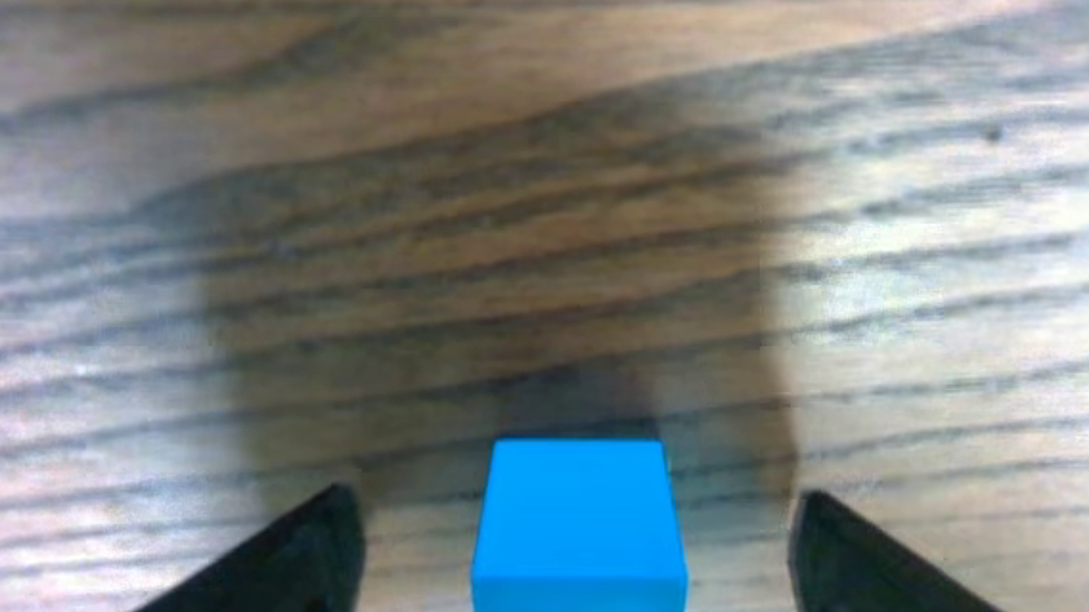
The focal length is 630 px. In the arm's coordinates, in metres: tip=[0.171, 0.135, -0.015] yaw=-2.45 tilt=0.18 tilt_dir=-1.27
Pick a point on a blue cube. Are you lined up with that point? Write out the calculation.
Blue cube: at (578, 574)
Spot straight below the gripper: (579, 515)
Error right in the picture ≈ 0.000 m
Error up in the picture ≈ 0.011 m (measured in the arm's xy plane; from this camera angle, the point appears below the landing spot)
Picture right, in the arm's axes = (cos(yaw), sin(yaw)) = (cos(-2.45), sin(-2.45)) = (-0.770, -0.638)
Picture up, in the arm's axes = (-sin(yaw), cos(yaw)) = (0.638, -0.770)
Move = error right × picture right + error up × picture up = 0.000 × (-0.770, -0.638) + 0.011 × (0.638, -0.770) = (0.007, -0.008) m
New position = tip + move = (0.171, 0.135) + (0.007, -0.008) = (0.178, 0.127) m
Length of the move = √(0.007² + (-0.008)²) = 0.011 m
Lined up (within 0.02 m)? 0.011 < 0.02, so yes
